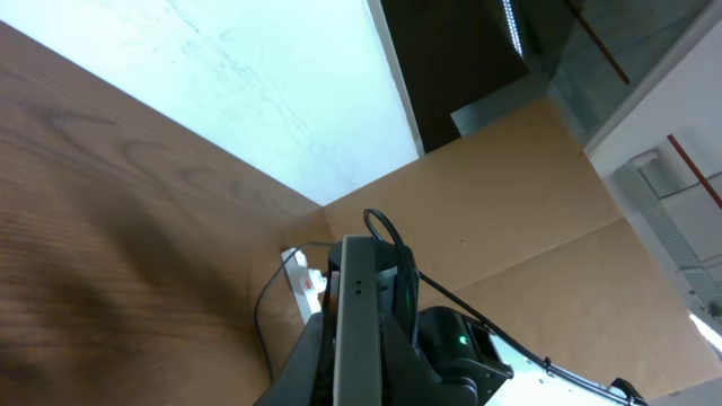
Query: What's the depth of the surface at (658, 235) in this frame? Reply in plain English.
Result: That's 2856 mm.
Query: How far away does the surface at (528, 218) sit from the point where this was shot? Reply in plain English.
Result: It's about 999 mm away.
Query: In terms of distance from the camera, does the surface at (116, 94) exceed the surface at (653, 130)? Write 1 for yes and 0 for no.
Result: 0
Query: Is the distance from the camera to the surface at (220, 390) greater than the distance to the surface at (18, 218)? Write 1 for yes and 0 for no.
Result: 1
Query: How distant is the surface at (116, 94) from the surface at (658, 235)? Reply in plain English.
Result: approx 3579 mm
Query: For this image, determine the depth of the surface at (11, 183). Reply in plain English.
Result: It's 306 mm away.
